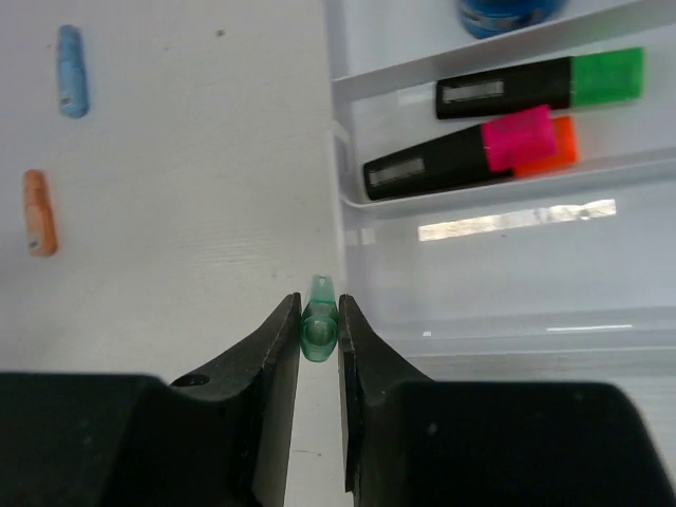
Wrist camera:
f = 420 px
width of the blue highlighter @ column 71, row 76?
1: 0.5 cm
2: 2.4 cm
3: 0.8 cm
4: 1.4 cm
2
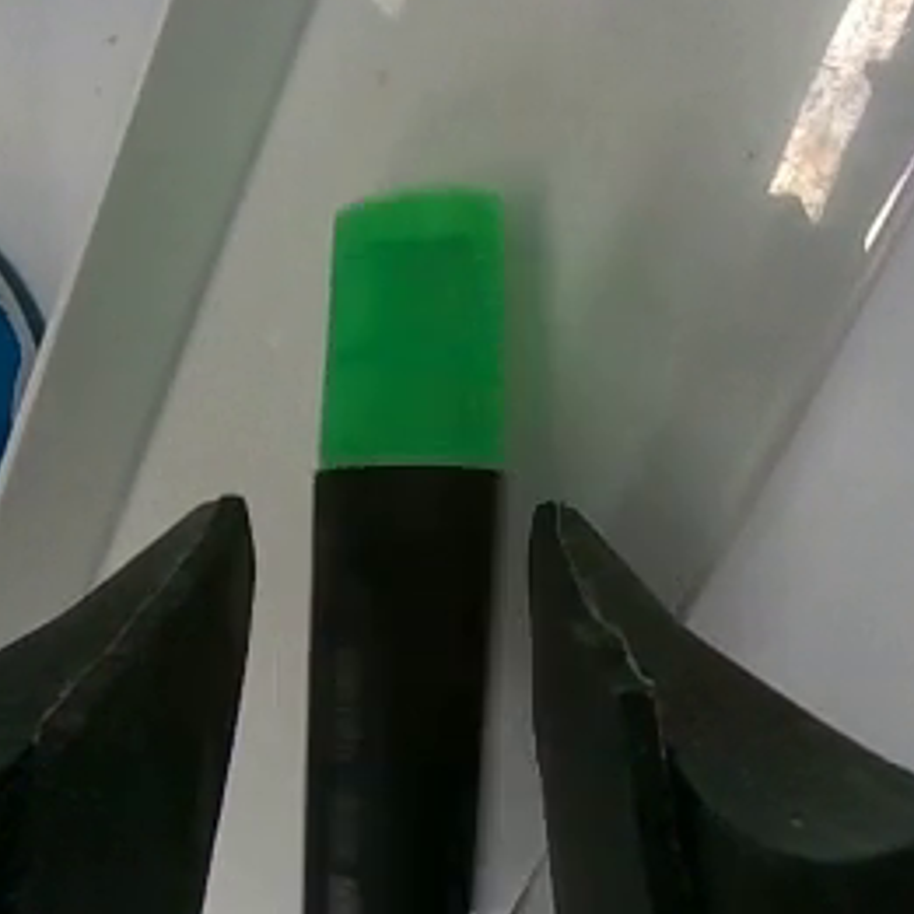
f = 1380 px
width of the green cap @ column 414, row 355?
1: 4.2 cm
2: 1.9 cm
2
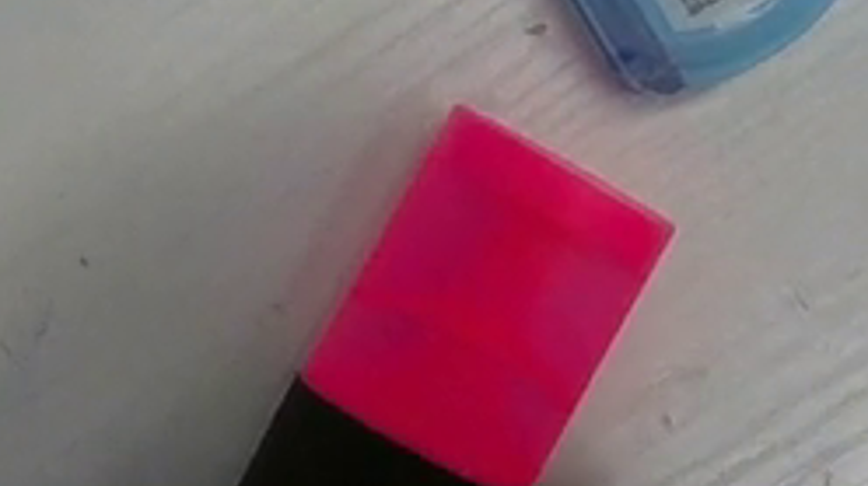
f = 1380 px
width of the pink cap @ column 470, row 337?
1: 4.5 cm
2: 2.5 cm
2
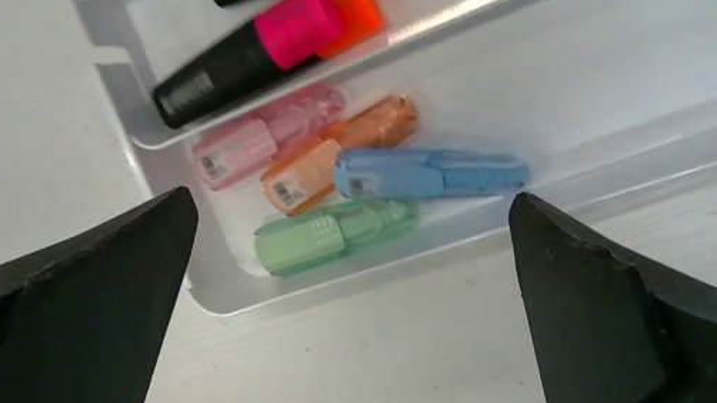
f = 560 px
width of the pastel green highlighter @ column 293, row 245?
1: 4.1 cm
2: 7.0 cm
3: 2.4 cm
3
